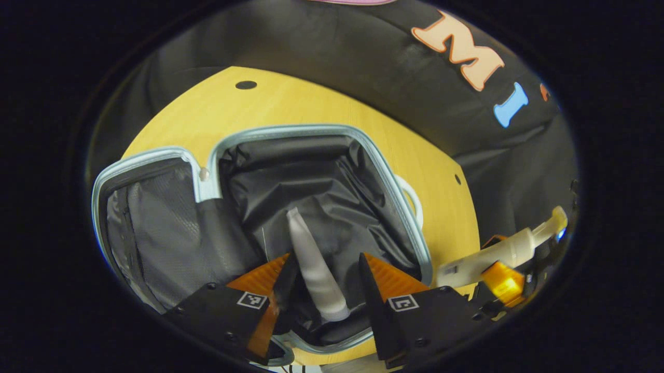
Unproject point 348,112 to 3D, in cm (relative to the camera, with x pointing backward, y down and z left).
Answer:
(-40.9, -24.3, -4.6)

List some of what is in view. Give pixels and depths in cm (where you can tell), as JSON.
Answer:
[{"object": "tube", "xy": [314, 269]}, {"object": "open suitcase", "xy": [363, 150], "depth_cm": 26.0}]

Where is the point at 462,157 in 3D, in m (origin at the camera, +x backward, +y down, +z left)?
(-0.653, -0.194, -0.678)

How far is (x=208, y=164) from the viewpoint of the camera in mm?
133

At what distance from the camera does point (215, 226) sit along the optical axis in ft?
0.38

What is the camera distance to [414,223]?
0.737 ft

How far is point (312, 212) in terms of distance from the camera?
0.23 m

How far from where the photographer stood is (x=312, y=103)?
36.5 centimetres

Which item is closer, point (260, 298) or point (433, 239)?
point (260, 298)

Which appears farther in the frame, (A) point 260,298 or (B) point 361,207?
(B) point 361,207

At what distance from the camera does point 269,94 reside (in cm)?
32.0

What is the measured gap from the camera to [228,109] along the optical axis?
0.25 meters

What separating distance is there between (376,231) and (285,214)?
14.4 centimetres

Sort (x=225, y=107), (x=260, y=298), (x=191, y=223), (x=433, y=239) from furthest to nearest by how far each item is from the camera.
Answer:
1. (x=433, y=239)
2. (x=225, y=107)
3. (x=191, y=223)
4. (x=260, y=298)

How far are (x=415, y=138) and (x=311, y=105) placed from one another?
0.40 metres

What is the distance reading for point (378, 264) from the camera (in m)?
0.12

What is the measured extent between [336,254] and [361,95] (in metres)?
0.49

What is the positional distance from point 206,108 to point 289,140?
24.0cm
